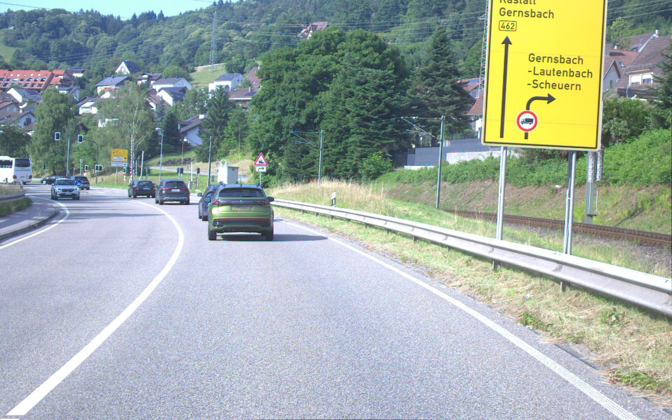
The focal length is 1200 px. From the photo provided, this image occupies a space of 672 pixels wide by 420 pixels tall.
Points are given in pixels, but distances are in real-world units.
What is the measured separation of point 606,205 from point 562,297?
160 ft

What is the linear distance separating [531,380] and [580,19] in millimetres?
12096

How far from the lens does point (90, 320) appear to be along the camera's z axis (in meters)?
13.4

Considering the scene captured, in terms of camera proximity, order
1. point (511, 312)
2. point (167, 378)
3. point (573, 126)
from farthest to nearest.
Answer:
point (573, 126)
point (511, 312)
point (167, 378)

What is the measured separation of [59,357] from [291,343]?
2.21 metres

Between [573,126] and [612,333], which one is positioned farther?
[573,126]

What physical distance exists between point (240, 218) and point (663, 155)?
159ft

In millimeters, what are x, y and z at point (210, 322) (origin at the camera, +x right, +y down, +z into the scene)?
(-1352, 1279, 13207)

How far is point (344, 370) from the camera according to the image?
9975 mm

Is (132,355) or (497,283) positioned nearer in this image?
(132,355)

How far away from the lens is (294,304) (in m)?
15.2

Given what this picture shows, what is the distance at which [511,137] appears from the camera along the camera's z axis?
67.2ft

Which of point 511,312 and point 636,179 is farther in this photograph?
point 636,179

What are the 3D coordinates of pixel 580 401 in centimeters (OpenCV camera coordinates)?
(178, 140, 864)

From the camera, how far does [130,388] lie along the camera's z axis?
29.5ft

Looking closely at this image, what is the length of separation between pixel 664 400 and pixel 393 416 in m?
2.01

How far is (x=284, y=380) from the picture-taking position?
9366 mm

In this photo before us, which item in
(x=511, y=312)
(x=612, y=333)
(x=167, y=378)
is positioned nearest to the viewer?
(x=167, y=378)

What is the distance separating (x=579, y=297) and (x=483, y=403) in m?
5.28

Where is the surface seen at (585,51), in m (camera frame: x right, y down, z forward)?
(4.28, -2.60, 20.39)

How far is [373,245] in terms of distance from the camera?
28965mm

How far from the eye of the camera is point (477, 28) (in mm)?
20447

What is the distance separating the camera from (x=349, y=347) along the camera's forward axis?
11.3 meters
